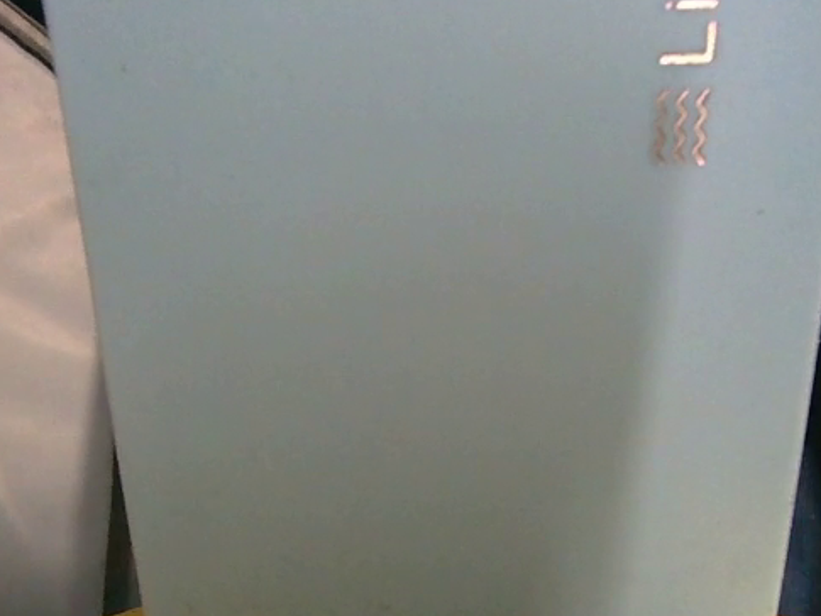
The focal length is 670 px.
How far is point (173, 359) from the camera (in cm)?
5.7
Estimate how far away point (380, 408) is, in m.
0.06
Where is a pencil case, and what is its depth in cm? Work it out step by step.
Location: (454, 374)
Endpoints: (109, 390), (809, 390)
Size in the image = 809 - 109 = 700 px
True size ≈ 6.1 cm
Depth = focal length × true size / size in the image = 670 × 6.1 / 700 = 5.8 cm
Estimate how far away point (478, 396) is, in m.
0.06
